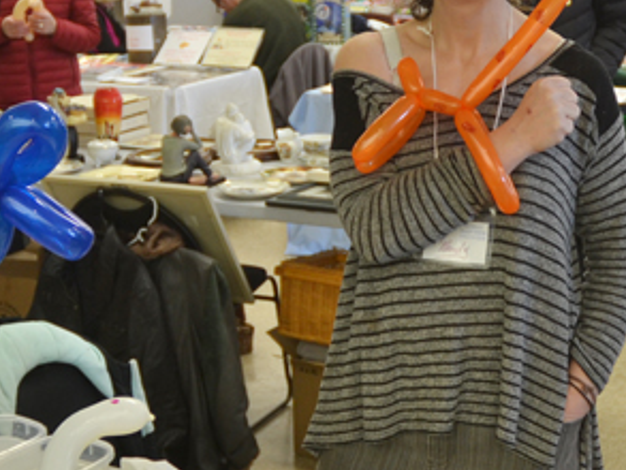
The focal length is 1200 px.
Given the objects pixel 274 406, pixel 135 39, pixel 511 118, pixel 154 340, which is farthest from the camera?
pixel 135 39

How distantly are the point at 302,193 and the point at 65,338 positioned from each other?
1.33 m

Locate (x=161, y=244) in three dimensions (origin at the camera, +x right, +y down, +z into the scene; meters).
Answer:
(-0.38, 0.03, 3.10)

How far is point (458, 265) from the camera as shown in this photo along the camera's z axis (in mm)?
1426

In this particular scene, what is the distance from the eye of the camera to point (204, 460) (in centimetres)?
317

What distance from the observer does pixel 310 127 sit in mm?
5129

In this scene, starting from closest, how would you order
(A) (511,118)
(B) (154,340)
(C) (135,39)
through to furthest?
(A) (511,118)
(B) (154,340)
(C) (135,39)

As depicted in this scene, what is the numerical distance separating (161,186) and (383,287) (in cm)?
213

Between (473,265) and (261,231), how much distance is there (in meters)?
4.53

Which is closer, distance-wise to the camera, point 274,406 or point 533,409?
point 533,409

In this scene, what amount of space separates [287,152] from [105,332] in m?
1.16

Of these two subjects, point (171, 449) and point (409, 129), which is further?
point (171, 449)

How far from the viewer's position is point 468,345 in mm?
1441

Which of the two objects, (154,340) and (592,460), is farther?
(154,340)

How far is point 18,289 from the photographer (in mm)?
3892

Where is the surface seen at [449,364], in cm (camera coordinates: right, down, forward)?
(17, 16, 143)

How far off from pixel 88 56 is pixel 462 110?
5.28 m

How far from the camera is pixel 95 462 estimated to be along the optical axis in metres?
1.55

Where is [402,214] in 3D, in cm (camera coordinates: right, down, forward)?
(11, -2, 141)

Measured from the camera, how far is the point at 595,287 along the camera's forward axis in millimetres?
1506

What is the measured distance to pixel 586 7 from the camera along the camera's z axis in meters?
3.62

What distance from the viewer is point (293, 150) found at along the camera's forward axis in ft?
13.3

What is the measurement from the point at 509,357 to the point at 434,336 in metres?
0.09
